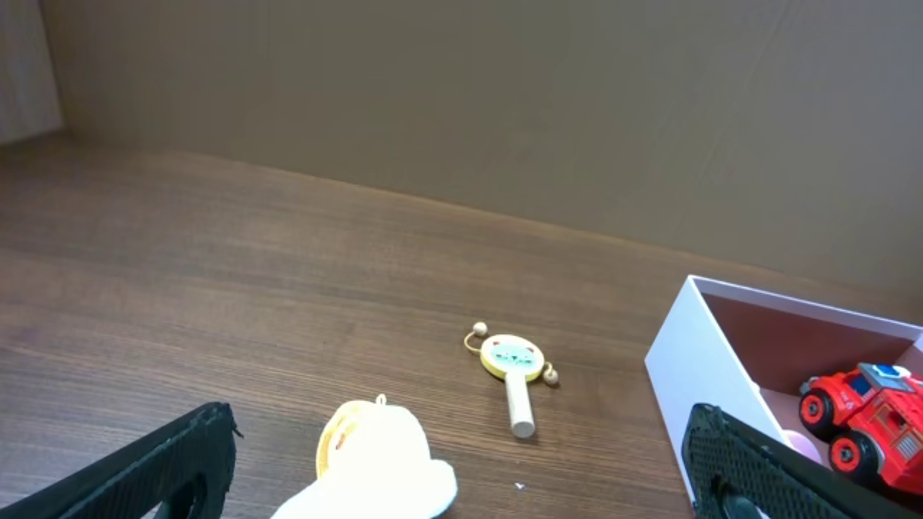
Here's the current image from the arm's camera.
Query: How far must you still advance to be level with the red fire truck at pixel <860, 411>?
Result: roughly 18.4 cm
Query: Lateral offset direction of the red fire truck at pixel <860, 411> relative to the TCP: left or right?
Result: right
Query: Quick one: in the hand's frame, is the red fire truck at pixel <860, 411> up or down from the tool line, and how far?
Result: down 17.4 cm
